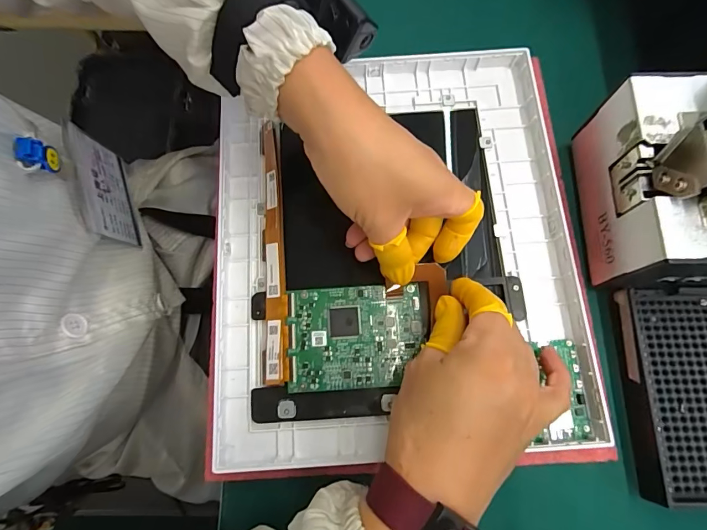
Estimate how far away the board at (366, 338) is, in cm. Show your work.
Edges: (286, 324), (429, 324)
True size ≈ 9.9 cm
Size in pixels = 429 - 286 = 143 px
Focal length ≈ 400 px
Distance = focal length * true size / size in pixels = 400 * 9.9 / 143 = 27.7 cm
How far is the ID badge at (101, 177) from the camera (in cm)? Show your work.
Edges: (65, 123), (140, 246)
True size ≈ 12.7 cm
Size in pixels = sqrt((140 - 65)^2 + (246 - 123)^2) = 144 px
Distance = focal length * true size / size in pixels = 400 * 12.7 / 144 = 35.3 cm
